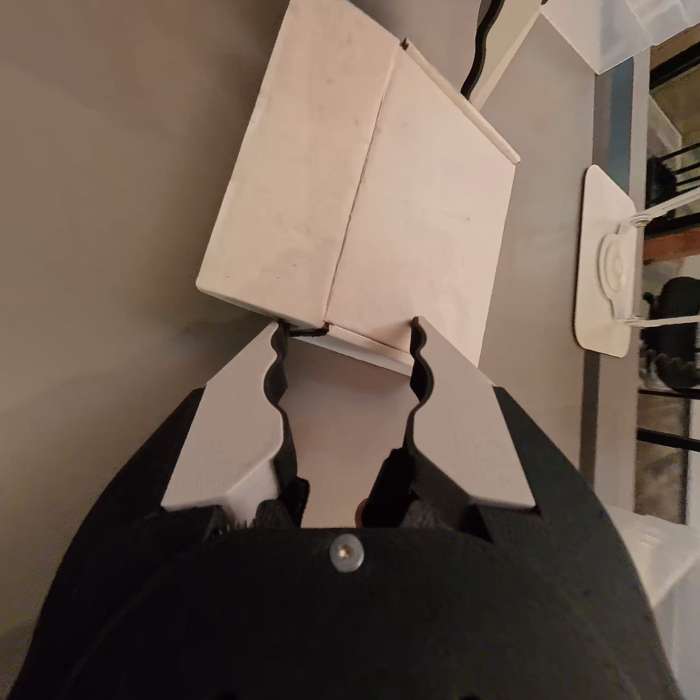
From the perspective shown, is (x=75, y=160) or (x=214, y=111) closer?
(x=75, y=160)

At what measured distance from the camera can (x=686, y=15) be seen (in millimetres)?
292

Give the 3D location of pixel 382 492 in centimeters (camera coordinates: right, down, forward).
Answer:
(2.2, 9.8, 20.1)

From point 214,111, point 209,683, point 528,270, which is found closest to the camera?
point 209,683

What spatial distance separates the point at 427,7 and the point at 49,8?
0.793 ft

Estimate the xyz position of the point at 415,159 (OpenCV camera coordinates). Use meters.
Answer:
(0.034, -0.098, 0.151)

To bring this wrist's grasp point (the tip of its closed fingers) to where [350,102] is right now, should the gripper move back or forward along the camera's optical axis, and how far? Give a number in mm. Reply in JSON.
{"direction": "back", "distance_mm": 18}

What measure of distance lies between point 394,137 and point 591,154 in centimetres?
38.0

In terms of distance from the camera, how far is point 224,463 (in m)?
0.07

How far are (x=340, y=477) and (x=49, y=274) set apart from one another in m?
0.18

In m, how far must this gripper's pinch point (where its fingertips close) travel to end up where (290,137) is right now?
0.08

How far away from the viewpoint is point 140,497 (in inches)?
2.41

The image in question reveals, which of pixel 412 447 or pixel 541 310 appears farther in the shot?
pixel 541 310

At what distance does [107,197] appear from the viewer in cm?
13.1

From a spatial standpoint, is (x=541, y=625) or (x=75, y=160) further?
(x=75, y=160)

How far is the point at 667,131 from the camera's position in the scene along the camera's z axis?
273.0 cm

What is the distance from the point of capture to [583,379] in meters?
0.36

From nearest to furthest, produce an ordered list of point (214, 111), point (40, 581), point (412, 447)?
point (412, 447) → point (40, 581) → point (214, 111)

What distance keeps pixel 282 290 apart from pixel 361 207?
0.180 ft

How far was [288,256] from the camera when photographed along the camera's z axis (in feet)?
0.41

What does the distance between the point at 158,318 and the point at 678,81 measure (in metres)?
4.13

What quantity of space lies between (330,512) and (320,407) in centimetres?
6.8

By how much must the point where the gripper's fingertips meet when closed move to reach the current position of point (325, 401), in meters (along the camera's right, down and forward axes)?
(-0.016, 0.047, 0.033)

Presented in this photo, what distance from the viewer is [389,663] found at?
3.9 centimetres

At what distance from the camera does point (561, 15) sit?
30.2 cm

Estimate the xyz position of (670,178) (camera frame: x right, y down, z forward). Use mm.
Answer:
(1700, -909, 1557)

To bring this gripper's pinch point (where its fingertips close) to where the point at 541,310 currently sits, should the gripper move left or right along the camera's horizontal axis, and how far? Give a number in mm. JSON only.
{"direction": "right", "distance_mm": 202}
